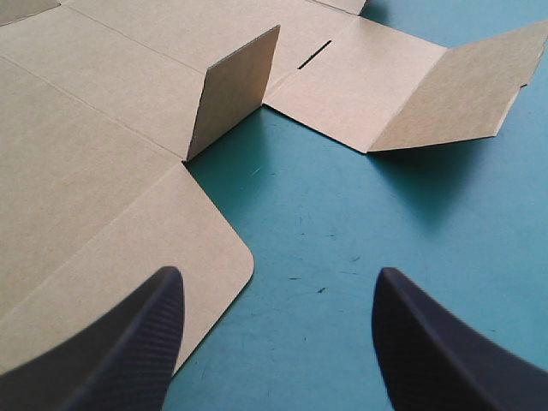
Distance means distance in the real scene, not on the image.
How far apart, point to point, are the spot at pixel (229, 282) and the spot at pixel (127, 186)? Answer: 11.0 cm
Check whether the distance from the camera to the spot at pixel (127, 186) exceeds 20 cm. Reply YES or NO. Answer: YES
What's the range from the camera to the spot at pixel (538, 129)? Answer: 36.8 cm
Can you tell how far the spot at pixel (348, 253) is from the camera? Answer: 28.4 cm
